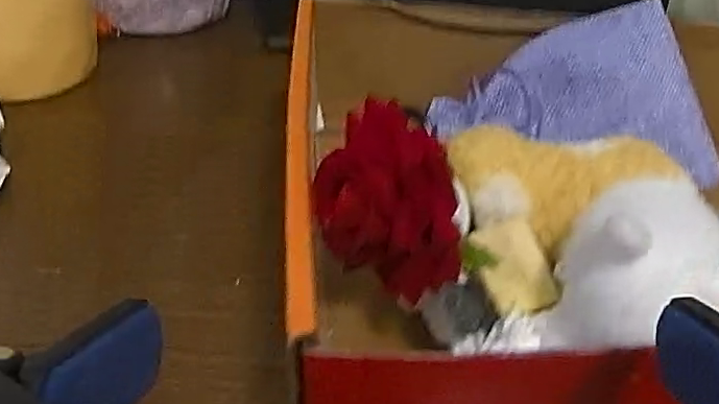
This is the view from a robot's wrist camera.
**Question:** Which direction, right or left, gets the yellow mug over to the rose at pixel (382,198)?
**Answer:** right

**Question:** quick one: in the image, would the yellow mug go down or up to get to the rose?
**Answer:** down

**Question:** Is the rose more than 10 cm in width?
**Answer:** no

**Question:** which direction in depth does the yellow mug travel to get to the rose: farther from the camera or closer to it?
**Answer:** closer

